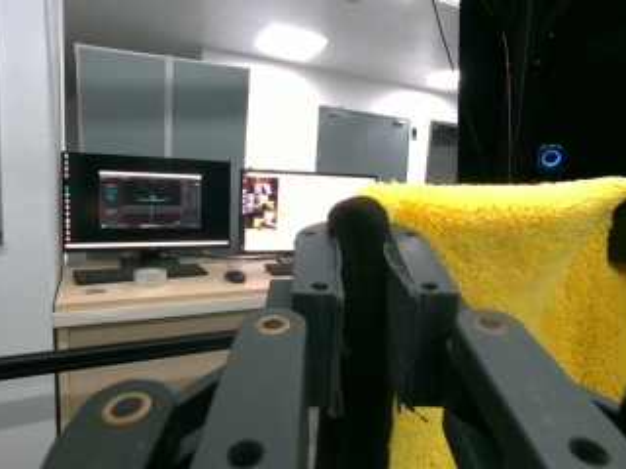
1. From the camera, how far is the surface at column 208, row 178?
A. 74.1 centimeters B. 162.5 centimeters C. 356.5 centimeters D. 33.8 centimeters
B
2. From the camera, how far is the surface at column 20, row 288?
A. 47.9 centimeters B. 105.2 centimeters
B
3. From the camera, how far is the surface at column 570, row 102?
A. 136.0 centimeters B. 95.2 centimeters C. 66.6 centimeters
A
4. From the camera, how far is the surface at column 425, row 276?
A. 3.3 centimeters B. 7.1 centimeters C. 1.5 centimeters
B
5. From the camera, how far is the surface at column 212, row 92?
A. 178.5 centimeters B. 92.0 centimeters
A
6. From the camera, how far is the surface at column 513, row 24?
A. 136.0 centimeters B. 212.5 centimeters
A
